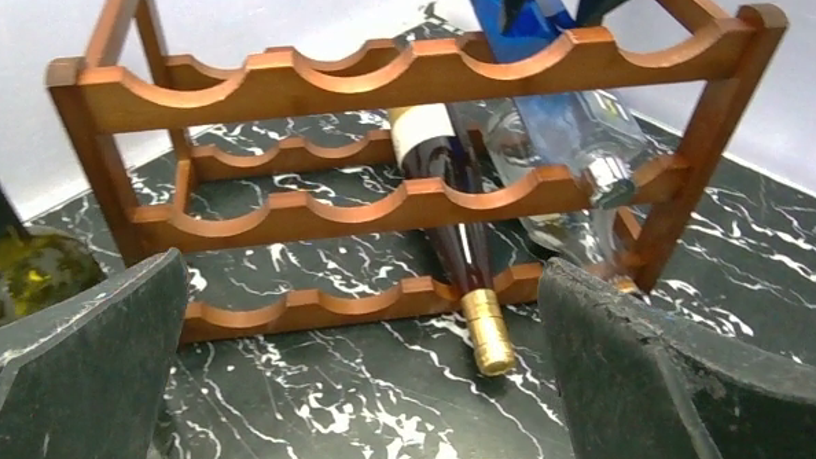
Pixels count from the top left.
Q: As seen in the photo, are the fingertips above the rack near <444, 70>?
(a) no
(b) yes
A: a
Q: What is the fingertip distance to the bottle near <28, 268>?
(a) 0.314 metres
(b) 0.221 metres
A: b
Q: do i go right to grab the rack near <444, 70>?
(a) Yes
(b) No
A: a
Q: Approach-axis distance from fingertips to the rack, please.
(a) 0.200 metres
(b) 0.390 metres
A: a
